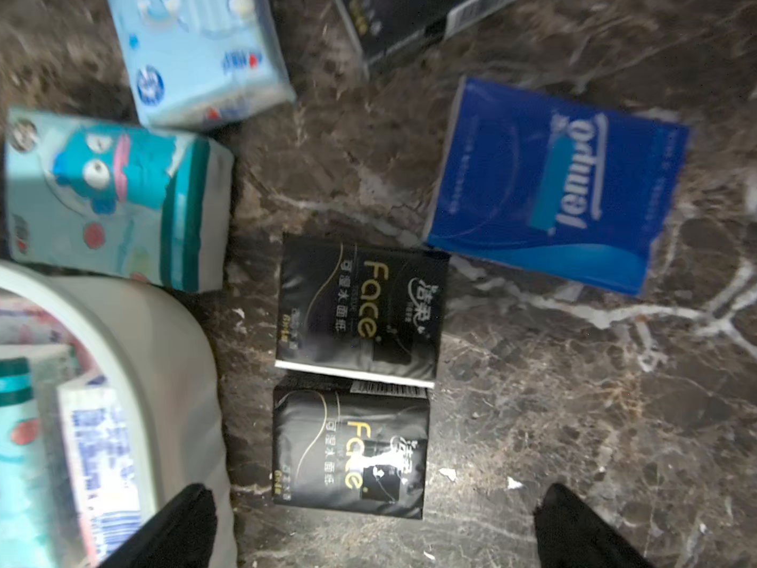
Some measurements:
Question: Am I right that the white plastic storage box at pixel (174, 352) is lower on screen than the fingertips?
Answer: No.

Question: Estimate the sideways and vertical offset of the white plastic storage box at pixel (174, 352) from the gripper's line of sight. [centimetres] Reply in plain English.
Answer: Go 6.9cm to the left and 1.4cm up.

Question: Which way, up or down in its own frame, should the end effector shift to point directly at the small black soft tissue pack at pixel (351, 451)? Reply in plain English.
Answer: You'd move down.

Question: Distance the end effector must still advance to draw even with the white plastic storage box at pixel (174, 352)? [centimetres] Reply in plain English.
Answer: That'd be 4.0cm.

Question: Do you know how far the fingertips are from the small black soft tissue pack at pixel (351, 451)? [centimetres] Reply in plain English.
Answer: roughly 4.8cm

